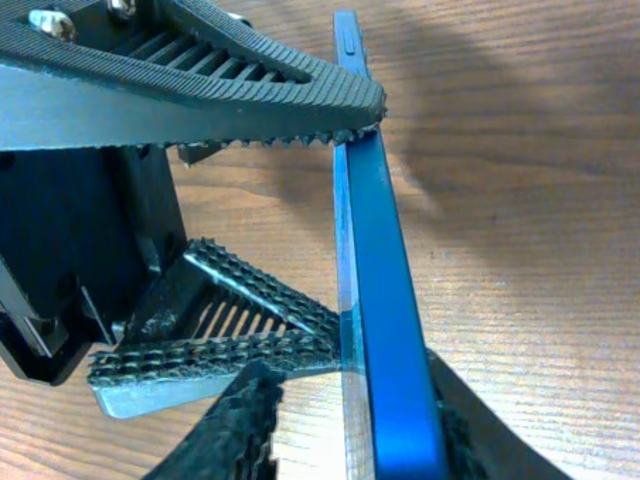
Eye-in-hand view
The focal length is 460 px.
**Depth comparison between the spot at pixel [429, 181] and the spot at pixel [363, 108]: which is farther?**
Comparing the spot at pixel [429, 181] with the spot at pixel [363, 108], the object at greater depth is the spot at pixel [429, 181].

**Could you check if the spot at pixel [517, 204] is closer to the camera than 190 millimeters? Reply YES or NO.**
NO

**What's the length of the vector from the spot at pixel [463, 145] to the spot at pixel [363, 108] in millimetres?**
Taking depth into account, the spot at pixel [463, 145] and the spot at pixel [363, 108] are 190 millimeters apart.

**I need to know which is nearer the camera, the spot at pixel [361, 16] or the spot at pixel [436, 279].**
Comparing how far the spot at pixel [361, 16] and the spot at pixel [436, 279] are from the camera, the nearer is the spot at pixel [436, 279].

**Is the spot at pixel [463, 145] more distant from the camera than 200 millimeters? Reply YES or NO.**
YES

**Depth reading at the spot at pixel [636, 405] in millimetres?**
From the viewpoint of this photo, the spot at pixel [636, 405] is 206 millimeters away.

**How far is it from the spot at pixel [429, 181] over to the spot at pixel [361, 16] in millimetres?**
Measured in 3D, the distance from the spot at pixel [429, 181] to the spot at pixel [361, 16] is 130 millimeters.

